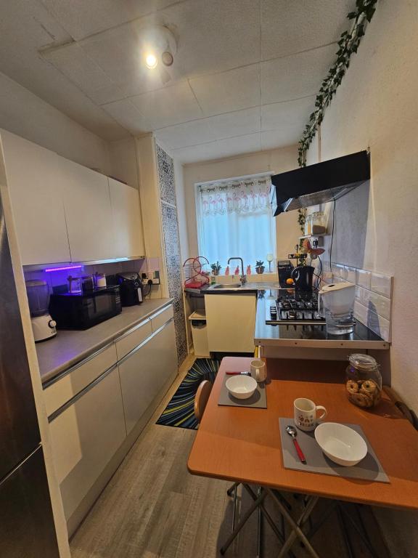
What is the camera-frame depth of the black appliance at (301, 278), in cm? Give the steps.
Opposite edges: (303, 264), (303, 292)
Physical size across the view ≈ 25.3 cm
Size in pixels = 292 - 264 = 28 px
Focal length ≈ 220 px
Depth = focal length × physical size / size in pixels = 220 × 25.3 / 28 = 198.8 cm
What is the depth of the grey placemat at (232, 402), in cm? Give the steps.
Opposite edges: (220, 390), (266, 393)
Physical size across the view ≈ 20.3 cm
Size in pixels = √((266 - 220)² + (393 - 390)²) = 46 px
Depth = focal length × physical size / size in pixels = 220 × 20.3 / 46 = 97.1 cm
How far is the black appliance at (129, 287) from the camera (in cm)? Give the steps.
Opposite edges: (130, 272), (130, 306)
Physical size across the view ≈ 33.5 cm
Size in pixels = 306 - 272 = 34 px
Depth = focal length × physical size / size in pixels = 220 × 33.5 / 34 = 216.8 cm
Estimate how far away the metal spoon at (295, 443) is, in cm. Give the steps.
Opposite edges: (288, 425), (306, 463)
Physical size across the view ≈ 14.6 cm
Size in pixels = √((306 - 288)² + (463 - 425)²) = 42 px
Depth = focal length × physical size / size in pixels = 220 × 14.6 / 42 = 76.5 cm
